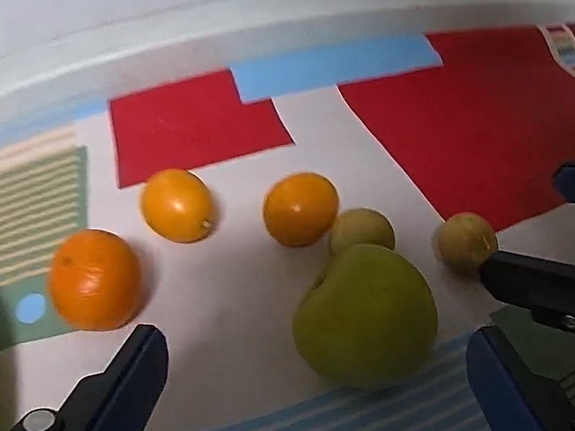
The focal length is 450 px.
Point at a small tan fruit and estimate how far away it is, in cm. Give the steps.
Pixel: (466, 240)
Opposite edges: (447, 265), (483, 219)
Apparent size = √((483 - 447)² + (265 - 219)²) = 58 px
Physical size ≈ 2.5 cm
Distance = focal length · physical size / apparent size = 450 · 2.5 / 58 = 19.4 cm
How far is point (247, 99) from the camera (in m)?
0.285
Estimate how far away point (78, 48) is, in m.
0.264
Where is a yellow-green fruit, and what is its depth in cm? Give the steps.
Pixel: (352, 227)
Opposite edges: (330, 232), (392, 227)
Apparent size = √((392 - 330)² + (232 - 227)²) = 62 px
Physical size ≈ 2.6 cm
Distance = focal length · physical size / apparent size = 450 · 2.6 / 62 = 18.9 cm
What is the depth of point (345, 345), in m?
0.130
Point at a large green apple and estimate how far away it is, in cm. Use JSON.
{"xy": [364, 326], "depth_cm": 12.9}
